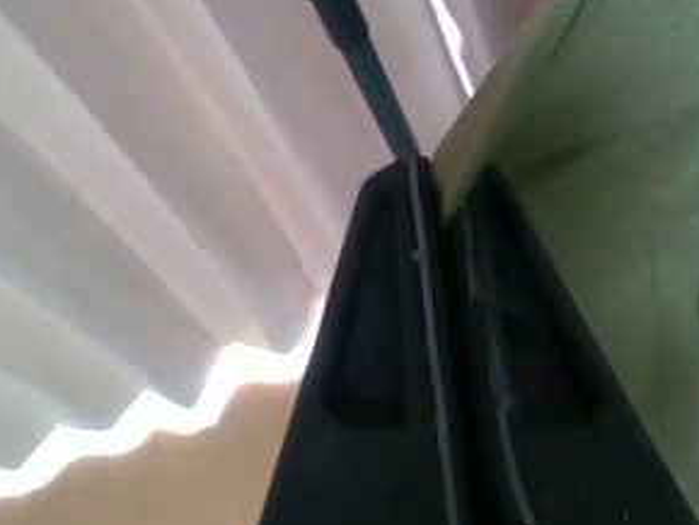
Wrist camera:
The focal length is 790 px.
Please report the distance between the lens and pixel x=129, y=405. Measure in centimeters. 117.5
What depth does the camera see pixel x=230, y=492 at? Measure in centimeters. 113.0
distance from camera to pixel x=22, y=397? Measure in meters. 1.094
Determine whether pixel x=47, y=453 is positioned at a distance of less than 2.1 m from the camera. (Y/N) Y
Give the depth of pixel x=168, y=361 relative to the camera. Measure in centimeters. 111.7
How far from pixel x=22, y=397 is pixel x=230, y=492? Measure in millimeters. 315
